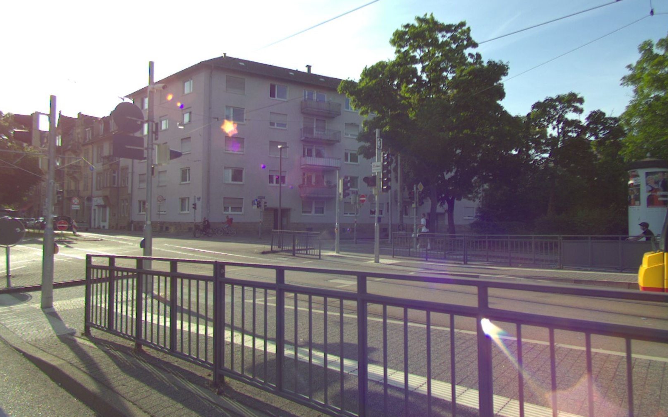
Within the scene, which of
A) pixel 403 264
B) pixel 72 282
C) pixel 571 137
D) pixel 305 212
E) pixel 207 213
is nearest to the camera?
pixel 72 282

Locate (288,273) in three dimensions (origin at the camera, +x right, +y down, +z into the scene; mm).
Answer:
(-1385, 1897, 12401)

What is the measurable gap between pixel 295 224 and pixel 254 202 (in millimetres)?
5018

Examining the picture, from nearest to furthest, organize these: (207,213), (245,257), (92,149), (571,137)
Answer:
(245,257) → (571,137) → (207,213) → (92,149)

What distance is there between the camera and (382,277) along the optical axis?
39.3ft

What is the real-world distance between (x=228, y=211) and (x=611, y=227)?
3018 cm

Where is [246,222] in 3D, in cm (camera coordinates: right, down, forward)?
(-855, 133, 4010)

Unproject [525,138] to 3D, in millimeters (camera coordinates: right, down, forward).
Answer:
(10293, -3684, 22729)

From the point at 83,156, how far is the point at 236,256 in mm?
51677

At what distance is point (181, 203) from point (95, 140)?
23.9 meters

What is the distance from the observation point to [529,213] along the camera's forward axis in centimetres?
3439

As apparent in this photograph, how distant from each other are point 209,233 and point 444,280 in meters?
28.0

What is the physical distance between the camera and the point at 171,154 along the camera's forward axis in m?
8.29

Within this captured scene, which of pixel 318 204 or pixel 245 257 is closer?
pixel 245 257

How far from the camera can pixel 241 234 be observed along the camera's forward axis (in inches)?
1566

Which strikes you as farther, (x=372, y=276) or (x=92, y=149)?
(x=92, y=149)

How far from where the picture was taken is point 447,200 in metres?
29.0

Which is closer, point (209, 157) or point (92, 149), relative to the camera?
point (209, 157)

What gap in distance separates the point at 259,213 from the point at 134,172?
57.5 ft

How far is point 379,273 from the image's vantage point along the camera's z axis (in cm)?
1249

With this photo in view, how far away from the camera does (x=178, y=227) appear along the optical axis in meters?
40.3

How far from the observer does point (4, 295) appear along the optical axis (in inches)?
309

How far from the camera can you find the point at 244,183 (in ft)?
131
